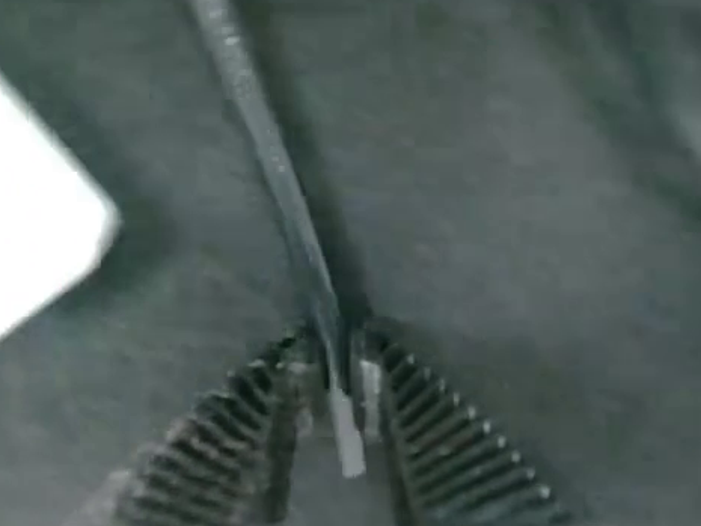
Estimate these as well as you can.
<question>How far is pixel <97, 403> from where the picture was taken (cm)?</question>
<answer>13.9 cm</answer>
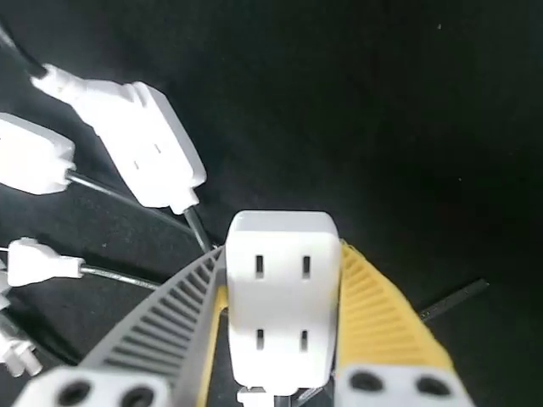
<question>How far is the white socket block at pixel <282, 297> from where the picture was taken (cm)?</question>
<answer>11.3 cm</answer>
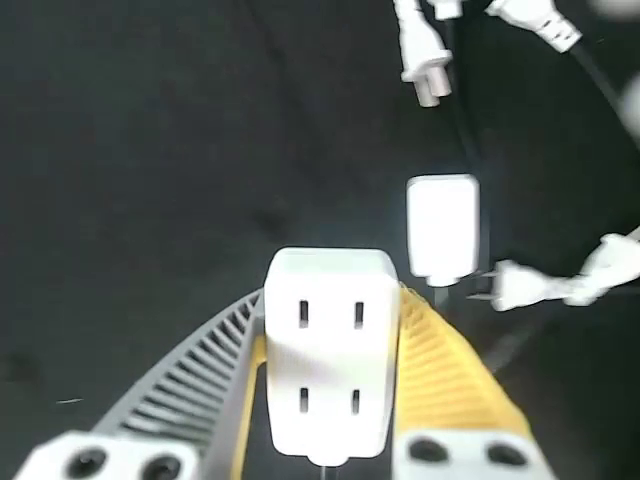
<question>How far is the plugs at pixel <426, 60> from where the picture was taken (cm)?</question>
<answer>21.8 cm</answer>
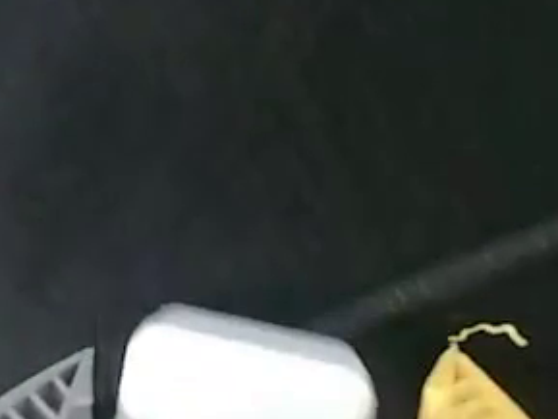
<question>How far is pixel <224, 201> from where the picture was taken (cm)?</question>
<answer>12.9 cm</answer>
